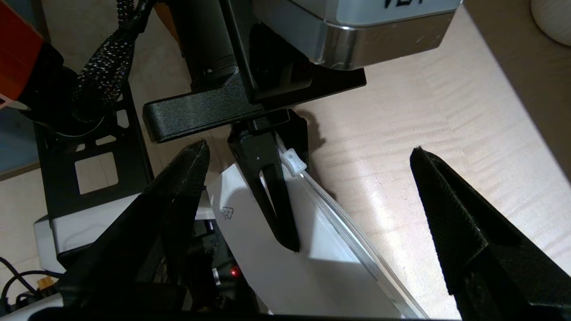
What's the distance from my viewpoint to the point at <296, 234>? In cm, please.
16.8 cm
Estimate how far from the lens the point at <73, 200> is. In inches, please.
17.8 in
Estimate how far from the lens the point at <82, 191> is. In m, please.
0.462 m
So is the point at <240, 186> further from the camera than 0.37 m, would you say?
No
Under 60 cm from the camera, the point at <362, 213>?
Yes
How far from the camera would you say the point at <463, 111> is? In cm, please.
28.9 cm
